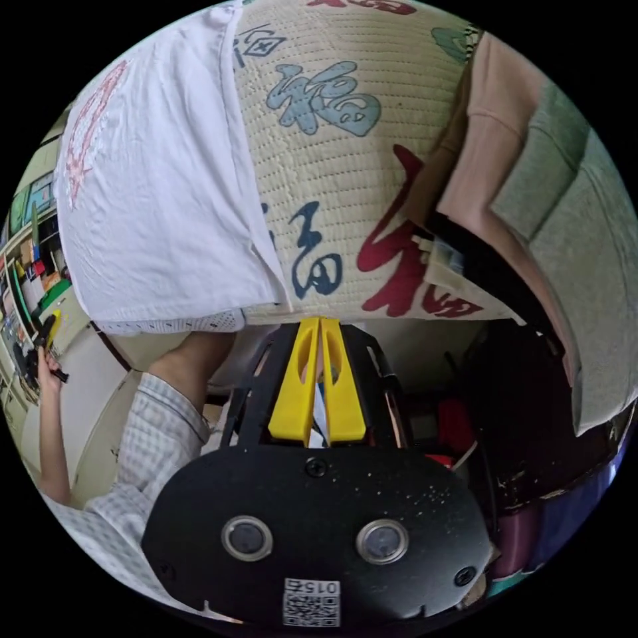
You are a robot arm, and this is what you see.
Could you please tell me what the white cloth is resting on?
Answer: The white cloth is lying on a cream quilted cover decorated with large Chinese characters.
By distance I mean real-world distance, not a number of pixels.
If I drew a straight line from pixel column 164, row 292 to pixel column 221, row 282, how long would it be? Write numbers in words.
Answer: one hundred forty-eight millimetres
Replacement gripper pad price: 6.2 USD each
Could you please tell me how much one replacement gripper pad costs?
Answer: 6.2 USD
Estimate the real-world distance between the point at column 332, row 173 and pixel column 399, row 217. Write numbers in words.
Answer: eighty-nine millimetres
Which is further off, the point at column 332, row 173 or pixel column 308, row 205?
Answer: pixel column 308, row 205
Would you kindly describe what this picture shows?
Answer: A fisheye view shows a gripper with yellow jaws in front of a quilted surface with Chinese characters, with a white cloth and other fabric items on it and a person's arm and leg visible at the left.
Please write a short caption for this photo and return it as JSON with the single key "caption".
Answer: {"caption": "A yellow-jawed gripper facing folded fabrics on a patterned quilted cover"}
